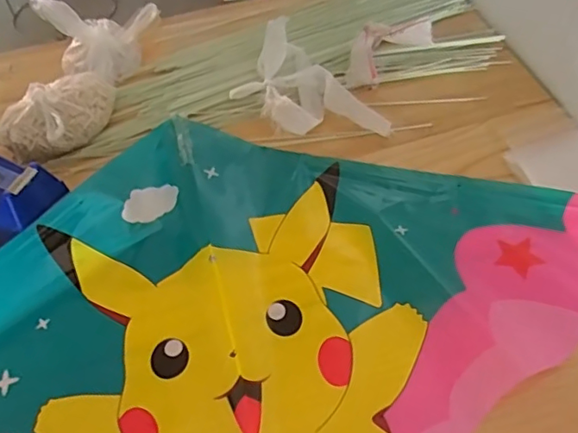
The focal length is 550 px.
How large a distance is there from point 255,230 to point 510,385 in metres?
0.278

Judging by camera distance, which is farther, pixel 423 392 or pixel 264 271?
pixel 264 271

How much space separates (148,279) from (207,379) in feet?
0.419

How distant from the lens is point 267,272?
0.540 m

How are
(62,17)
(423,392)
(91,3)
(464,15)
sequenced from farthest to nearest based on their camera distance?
(91,3), (464,15), (62,17), (423,392)

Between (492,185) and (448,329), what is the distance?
18.5 cm

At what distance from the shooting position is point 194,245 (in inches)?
22.52

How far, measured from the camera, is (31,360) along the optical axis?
50.8cm

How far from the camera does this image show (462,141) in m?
0.634

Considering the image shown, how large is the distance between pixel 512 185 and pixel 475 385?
0.750 feet

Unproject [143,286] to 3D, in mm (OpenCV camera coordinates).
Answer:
(-144, 70, 544)

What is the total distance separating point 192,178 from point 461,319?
31.4 centimetres

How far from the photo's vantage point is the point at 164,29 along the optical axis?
804mm

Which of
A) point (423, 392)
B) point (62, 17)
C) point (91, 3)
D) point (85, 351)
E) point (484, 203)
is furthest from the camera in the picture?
point (91, 3)

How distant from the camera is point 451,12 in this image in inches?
30.80

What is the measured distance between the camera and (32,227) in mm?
528

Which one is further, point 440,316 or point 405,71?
point 405,71

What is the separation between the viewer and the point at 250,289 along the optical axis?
52.6cm

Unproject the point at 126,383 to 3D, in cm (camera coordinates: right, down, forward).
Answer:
(-14.2, 14.6, 48.2)

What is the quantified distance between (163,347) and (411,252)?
25.1cm

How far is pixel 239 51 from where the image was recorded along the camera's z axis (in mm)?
752

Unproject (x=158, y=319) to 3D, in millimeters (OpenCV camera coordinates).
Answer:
(-123, 97, 519)

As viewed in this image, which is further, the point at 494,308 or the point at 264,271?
the point at 264,271
